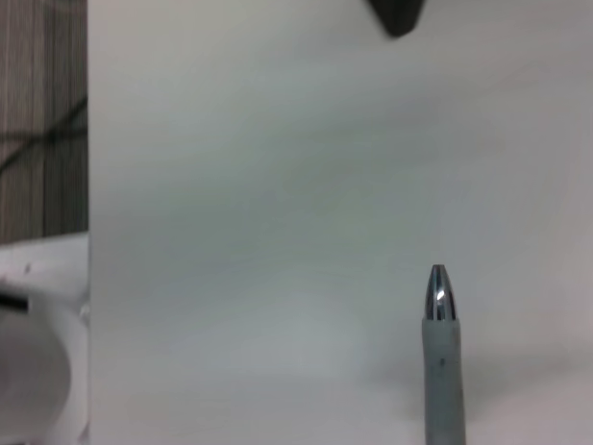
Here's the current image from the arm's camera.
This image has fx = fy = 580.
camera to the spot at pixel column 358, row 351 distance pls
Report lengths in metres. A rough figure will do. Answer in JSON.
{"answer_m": 0.24}
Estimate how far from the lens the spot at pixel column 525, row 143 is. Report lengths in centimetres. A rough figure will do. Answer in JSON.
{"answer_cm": 25}
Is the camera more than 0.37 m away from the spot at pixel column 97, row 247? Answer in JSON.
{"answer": false}
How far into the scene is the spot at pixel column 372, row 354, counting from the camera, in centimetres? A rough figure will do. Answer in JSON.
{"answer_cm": 24}
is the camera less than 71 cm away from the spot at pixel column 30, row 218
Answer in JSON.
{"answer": false}
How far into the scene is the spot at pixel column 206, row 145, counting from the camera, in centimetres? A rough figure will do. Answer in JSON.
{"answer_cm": 27}
